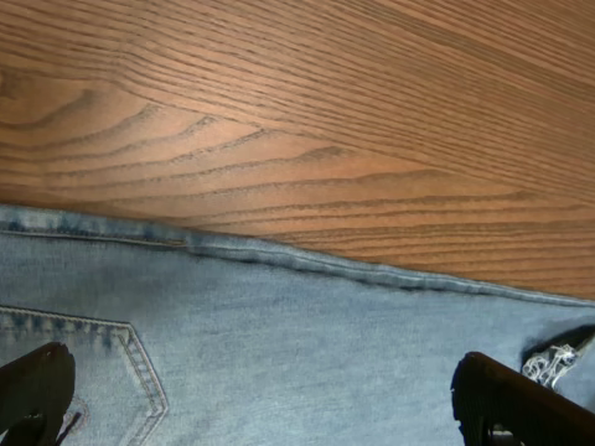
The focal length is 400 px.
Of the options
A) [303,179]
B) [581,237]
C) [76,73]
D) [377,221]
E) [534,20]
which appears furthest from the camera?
[581,237]

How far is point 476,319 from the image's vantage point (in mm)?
343

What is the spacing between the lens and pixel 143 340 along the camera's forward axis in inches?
8.94

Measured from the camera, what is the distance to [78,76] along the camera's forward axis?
190 millimetres

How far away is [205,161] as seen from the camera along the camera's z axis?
22.5 cm

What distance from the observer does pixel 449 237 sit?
1.031 feet

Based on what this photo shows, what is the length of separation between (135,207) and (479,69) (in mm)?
254

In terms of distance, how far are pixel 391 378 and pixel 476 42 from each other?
253mm

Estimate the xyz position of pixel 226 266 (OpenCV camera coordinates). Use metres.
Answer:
(-0.043, 0.027, 0.241)

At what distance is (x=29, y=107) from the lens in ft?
0.601

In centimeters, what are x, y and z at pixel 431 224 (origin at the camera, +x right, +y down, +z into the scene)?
(9.8, 0.1, 30.5)

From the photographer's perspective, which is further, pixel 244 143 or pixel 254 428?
pixel 254 428

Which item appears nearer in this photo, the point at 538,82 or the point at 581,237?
the point at 538,82

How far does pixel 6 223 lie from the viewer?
7.37 inches

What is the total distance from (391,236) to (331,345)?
0.287 feet

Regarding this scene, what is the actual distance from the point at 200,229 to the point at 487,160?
0.224 m

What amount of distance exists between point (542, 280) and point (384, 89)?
0.236 metres

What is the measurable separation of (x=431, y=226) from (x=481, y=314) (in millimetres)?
99

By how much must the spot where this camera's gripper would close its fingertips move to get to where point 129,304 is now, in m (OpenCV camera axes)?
(-0.087, 0.012, 0.126)

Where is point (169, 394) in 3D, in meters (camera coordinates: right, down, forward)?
(-0.079, 0.105, 0.240)

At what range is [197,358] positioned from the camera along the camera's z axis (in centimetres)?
24.4

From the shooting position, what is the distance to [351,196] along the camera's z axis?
10.65 inches

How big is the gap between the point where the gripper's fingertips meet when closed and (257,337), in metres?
0.170

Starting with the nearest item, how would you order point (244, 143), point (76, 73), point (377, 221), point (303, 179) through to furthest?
point (76, 73)
point (244, 143)
point (303, 179)
point (377, 221)

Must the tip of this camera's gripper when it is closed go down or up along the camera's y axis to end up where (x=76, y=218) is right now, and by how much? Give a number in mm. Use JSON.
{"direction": "up", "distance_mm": 36}

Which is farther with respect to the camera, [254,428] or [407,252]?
[407,252]

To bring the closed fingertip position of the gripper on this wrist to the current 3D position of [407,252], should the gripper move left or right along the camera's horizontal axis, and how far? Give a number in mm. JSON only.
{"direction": "right", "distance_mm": 87}
